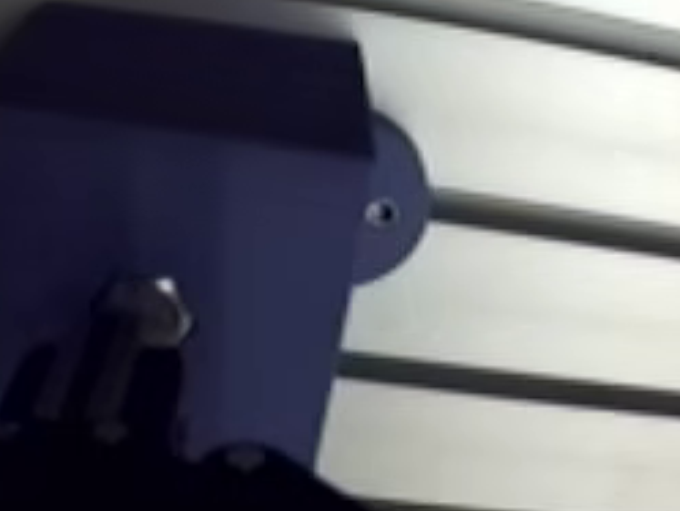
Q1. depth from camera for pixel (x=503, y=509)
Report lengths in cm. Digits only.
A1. 30.5

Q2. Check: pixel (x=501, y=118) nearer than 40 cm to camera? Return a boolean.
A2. True

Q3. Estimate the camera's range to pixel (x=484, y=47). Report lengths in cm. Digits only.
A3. 23.9

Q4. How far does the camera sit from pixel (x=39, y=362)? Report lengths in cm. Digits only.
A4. 16.3

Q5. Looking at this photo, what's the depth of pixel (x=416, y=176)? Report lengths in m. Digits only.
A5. 0.245

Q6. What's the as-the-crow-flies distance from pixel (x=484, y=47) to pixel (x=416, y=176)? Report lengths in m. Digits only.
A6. 0.034

